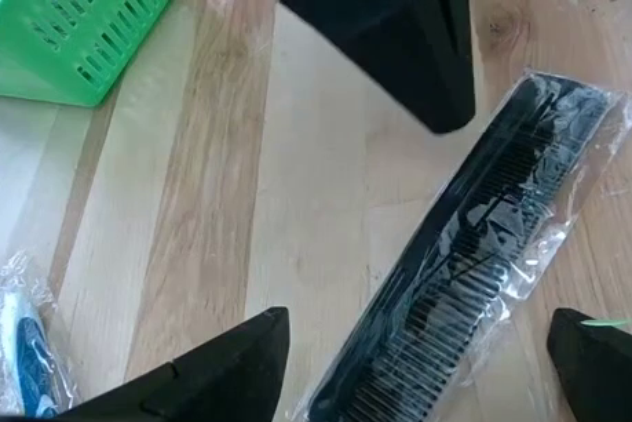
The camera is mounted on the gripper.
Measure how far the comb sits above or below the gripper's centerline in the wrist view.
Go 7 mm up.

Quick check: fingertips to the comb, along the approach axis, how far?
Still 20 mm.

My fingers vs the comb: how far apart, left to right?
I'd say 14 mm to the right.

